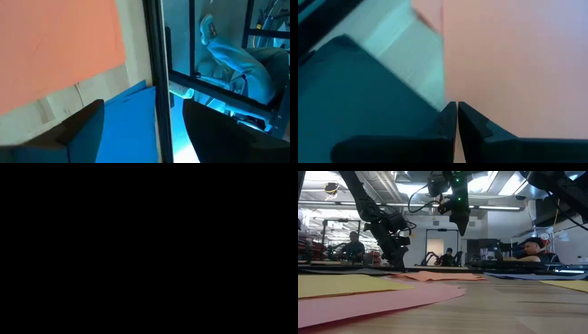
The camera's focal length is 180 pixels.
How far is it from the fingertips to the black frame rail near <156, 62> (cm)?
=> 23.2 cm
